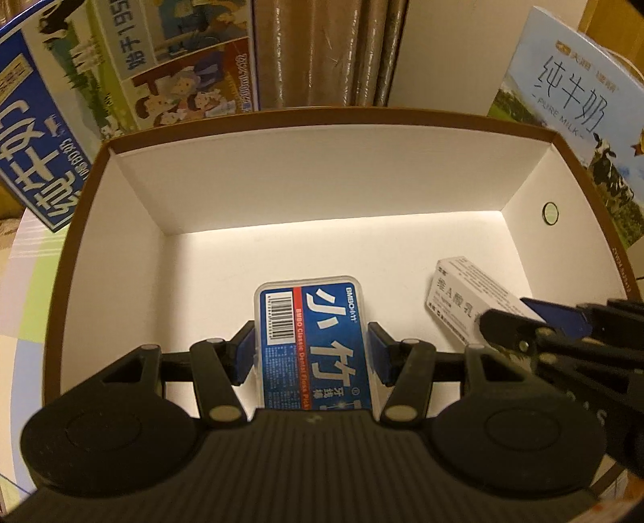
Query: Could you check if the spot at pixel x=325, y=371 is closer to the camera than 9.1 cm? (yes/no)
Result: No
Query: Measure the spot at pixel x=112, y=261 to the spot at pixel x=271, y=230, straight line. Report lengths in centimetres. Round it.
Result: 13 cm
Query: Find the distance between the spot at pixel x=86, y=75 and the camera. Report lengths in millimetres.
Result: 152 mm
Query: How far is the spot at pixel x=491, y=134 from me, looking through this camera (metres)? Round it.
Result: 0.17 m
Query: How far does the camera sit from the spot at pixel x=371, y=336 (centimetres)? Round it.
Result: 13 cm
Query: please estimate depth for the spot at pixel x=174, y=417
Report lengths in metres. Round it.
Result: 0.05 m
